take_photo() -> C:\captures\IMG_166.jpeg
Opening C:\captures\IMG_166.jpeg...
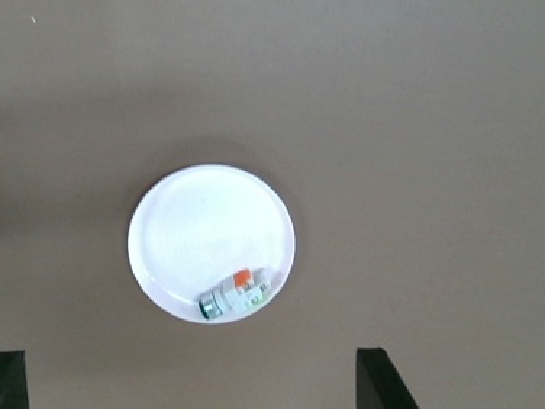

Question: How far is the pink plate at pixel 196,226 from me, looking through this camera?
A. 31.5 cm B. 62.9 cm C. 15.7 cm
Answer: B.

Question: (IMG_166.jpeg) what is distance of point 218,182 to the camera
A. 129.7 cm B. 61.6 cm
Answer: B.

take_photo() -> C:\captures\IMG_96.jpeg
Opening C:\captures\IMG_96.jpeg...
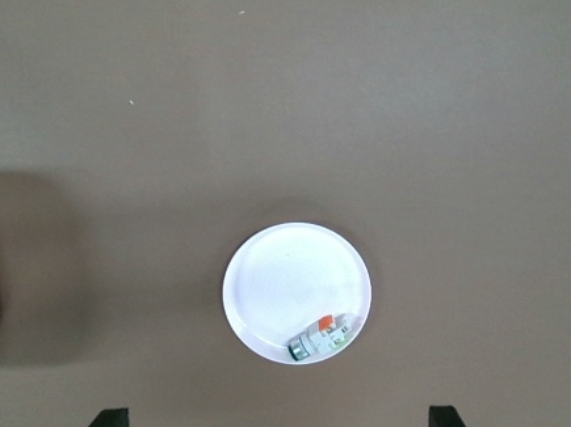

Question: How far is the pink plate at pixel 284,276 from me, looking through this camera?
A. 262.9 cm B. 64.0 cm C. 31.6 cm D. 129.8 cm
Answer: B.

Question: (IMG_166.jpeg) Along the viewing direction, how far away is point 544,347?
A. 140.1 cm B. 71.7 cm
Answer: B.

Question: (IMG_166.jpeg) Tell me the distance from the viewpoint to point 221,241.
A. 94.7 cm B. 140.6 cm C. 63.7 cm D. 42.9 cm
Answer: C.

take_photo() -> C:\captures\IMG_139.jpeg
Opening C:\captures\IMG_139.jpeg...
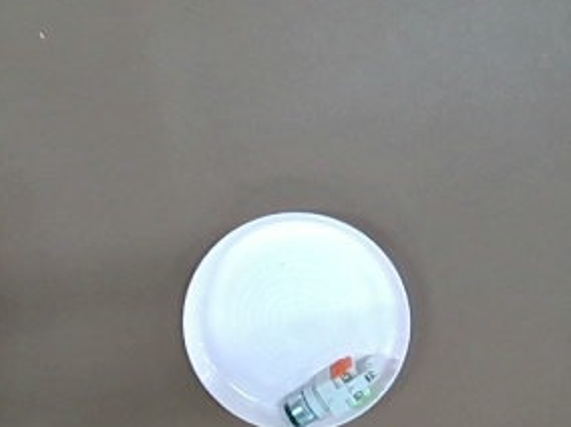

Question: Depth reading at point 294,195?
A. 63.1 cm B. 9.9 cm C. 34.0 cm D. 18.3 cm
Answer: A.

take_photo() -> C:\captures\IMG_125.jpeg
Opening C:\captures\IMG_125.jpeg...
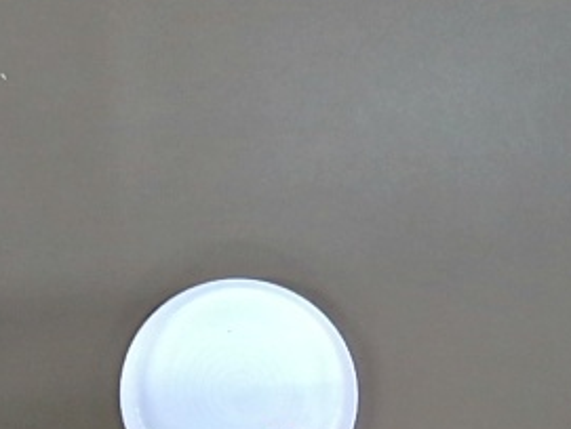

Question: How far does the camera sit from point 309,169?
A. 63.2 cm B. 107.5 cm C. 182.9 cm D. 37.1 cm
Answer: A.

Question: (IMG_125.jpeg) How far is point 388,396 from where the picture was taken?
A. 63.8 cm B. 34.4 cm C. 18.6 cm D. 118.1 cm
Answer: A.

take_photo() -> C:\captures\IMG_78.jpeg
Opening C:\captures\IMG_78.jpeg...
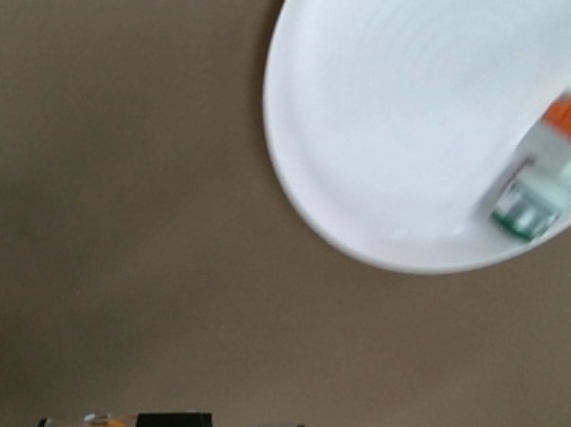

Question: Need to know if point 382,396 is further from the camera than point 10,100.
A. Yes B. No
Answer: A.

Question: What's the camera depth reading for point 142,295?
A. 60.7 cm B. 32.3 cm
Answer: B.

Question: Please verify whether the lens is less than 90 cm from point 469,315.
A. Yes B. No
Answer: A.

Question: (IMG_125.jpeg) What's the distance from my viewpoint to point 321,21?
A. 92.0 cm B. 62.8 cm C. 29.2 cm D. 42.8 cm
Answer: B.

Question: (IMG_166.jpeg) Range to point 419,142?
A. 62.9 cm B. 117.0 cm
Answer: A.

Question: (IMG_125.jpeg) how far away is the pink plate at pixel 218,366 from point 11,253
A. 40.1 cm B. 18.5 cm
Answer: B.

